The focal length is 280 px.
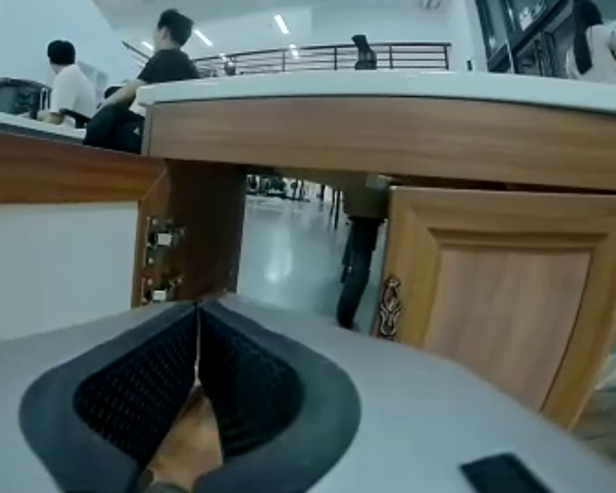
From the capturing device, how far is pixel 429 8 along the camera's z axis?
204.77 inches

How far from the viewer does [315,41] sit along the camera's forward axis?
558.9cm

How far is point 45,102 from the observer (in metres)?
1.400

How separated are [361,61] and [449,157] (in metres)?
0.396

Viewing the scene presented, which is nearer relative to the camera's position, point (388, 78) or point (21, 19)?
point (388, 78)

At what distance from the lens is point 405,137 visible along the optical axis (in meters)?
0.250

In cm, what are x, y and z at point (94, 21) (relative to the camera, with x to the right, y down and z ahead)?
(-301.3, -327.8, 230.4)

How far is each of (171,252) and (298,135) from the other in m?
0.248

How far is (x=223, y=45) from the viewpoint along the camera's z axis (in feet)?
18.657

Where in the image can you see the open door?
[48, 258]

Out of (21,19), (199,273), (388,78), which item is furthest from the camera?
(21,19)

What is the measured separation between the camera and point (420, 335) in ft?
0.942

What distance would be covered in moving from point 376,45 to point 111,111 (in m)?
6.547

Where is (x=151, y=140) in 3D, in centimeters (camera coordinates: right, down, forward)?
(-18.6, -12.3, 27.9)

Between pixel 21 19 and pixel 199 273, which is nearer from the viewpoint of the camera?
pixel 199 273

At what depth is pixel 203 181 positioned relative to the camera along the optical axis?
0.425m

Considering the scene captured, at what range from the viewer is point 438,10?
5194 millimetres

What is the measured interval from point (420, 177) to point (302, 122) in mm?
124
